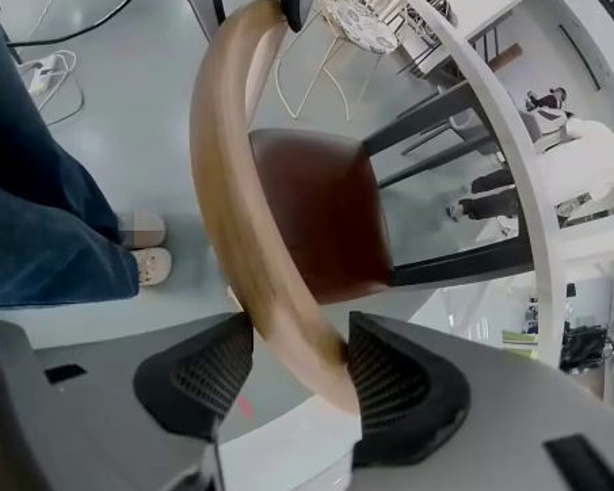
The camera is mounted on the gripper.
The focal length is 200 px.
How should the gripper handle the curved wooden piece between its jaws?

It should hold the wood firmly but without excessive force, so that the smooth surface is not scratched.

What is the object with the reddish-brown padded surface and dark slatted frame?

It is a chair.

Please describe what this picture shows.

The picture shows a wide-angle view of an indoor room in which a gripper is positioned at a curved wooden piece of furniture, with a person in jeans standing to one side and another person in the background.

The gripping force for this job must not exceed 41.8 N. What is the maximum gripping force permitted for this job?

The maximum permitted gripping force is 41.8 N.

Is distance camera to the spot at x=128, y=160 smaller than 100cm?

Yes

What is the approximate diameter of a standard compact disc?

A standard compact disc is approximately 12 centimetres in diameter.

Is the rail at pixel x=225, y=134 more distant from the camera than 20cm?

No

